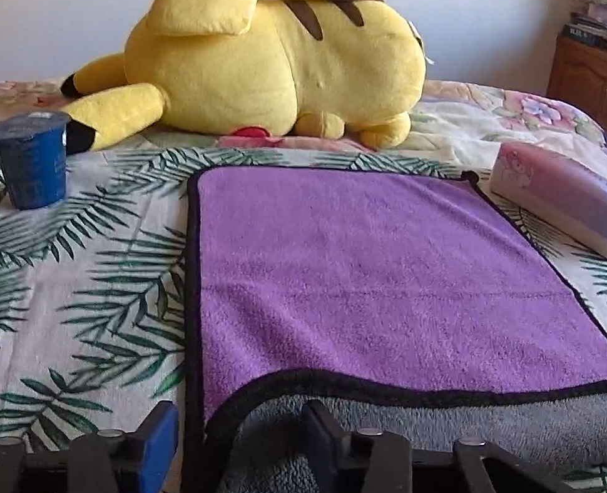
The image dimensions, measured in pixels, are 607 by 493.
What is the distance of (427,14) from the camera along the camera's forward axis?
4.771 feet

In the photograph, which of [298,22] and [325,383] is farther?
[298,22]

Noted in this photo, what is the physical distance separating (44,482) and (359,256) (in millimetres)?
246

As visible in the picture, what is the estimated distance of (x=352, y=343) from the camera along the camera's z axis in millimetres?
232

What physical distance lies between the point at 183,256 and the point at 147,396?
11.4 cm

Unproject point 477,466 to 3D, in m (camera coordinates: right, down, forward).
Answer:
(0.037, 0.043, 0.082)

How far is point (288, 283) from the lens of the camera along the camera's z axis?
0.869 feet

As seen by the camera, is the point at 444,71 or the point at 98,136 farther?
the point at 444,71

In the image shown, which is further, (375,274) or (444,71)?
(444,71)

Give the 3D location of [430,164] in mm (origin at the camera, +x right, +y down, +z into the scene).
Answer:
(138, -90, 487)

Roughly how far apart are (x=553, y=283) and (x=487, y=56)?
1.54 m

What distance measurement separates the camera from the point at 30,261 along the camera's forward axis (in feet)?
0.84

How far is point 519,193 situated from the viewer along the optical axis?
1.420ft

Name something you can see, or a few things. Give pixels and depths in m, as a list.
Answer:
- purple towel (370, 278): 0.282 m
- blue cup (30, 160): 0.291 m

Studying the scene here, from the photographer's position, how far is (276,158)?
0.44 metres

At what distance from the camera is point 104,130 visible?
41.8 centimetres

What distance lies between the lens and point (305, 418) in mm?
136

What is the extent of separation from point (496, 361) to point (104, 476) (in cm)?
21.9
